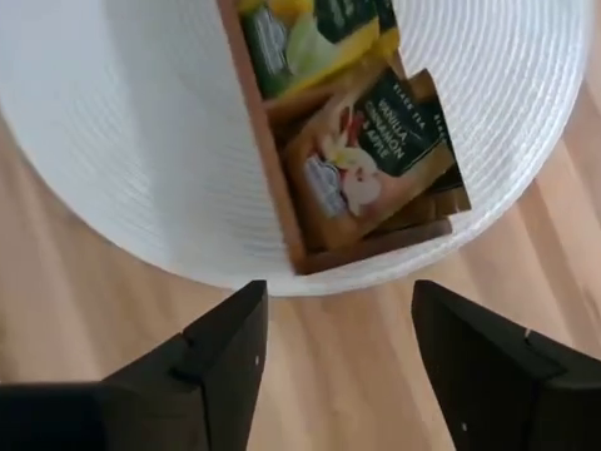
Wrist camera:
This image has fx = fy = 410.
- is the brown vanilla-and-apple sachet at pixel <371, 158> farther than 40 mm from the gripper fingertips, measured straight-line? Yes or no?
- yes
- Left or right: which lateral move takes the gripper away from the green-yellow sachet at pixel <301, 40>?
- right
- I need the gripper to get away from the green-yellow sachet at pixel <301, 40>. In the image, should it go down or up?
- down
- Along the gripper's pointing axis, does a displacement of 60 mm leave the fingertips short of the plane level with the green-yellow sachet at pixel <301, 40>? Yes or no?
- yes
